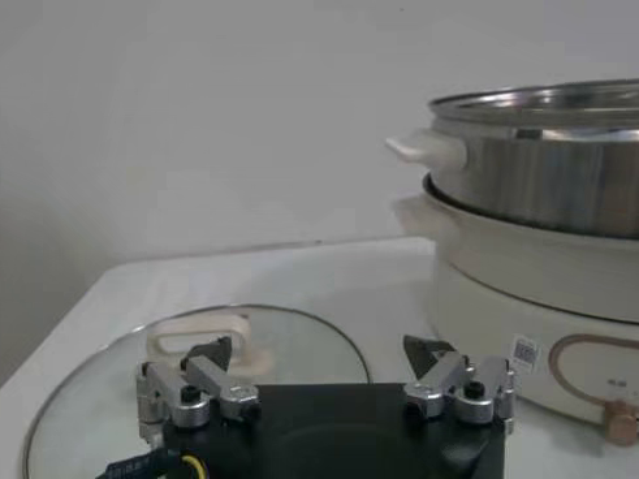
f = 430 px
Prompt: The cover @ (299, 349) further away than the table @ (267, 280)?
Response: nope

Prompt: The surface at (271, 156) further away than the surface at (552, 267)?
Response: yep

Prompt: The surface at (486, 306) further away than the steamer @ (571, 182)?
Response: yep

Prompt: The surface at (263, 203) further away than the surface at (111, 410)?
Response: yep

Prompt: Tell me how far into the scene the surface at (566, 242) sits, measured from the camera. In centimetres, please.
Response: 27.1 centimeters

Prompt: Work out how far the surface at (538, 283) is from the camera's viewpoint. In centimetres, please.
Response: 29.7 centimeters

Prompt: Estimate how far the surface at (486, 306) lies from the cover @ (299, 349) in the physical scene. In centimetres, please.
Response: 17.9 centimeters

